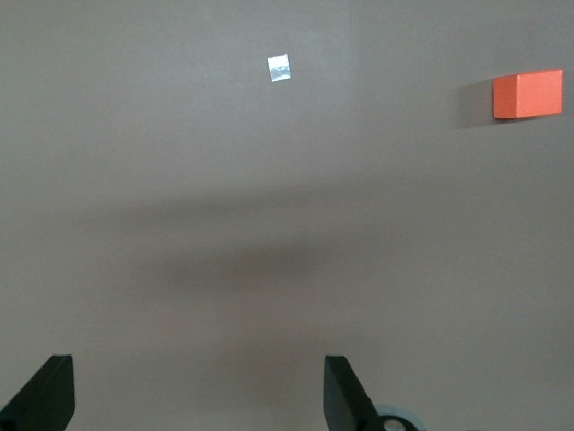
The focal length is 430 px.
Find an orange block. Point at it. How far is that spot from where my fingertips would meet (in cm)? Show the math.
Where the fingertips would meet: pixel (200, 364), depth: about 16.4 cm
Orange block: pixel (531, 94), depth: about 47.4 cm
Forward = object depth - fingertip depth = 47.4 - 16.4 = 31.0 cm
Right of the fingertips: about 35.4 cm
Down from the fingertips: about -18.6 cm
Straight-line distance = sqrt(forward^2 + right^2 + down^2) = sqrt(31.0^2 + 35.4^2 + (-18.6)^2) = 50.6 cm
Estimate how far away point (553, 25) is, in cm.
49.9
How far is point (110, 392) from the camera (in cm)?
61.6
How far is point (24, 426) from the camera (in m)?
0.114
